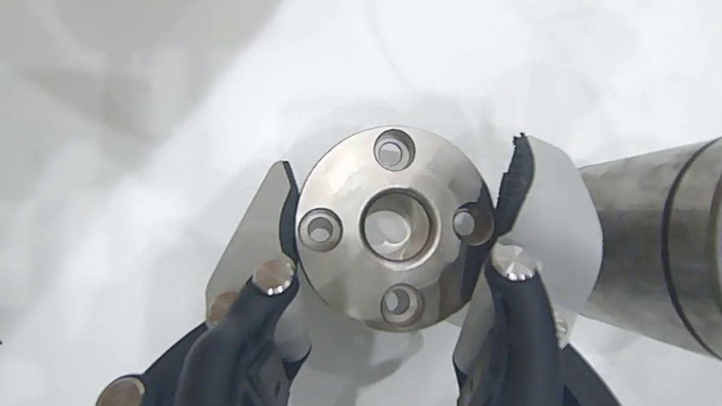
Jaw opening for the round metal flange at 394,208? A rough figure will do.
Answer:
Approximately 0.04 m
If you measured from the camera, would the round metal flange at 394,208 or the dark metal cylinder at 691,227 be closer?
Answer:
The dark metal cylinder
